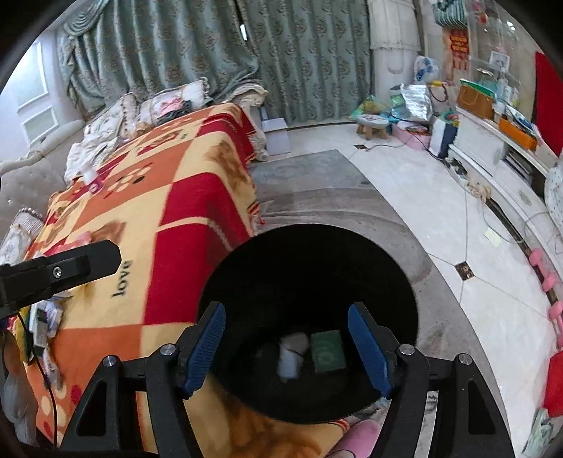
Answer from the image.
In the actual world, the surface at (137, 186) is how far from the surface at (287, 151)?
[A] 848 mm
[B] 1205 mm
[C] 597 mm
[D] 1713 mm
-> B
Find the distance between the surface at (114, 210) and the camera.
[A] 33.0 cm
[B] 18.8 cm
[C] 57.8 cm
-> A
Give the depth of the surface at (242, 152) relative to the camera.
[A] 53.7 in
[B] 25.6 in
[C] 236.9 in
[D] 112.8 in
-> B
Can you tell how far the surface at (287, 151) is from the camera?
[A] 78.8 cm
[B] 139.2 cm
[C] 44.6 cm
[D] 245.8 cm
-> B
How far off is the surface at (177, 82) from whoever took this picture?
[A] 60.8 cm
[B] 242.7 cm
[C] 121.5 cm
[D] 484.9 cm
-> C
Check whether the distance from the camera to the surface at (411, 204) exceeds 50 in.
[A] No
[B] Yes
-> A
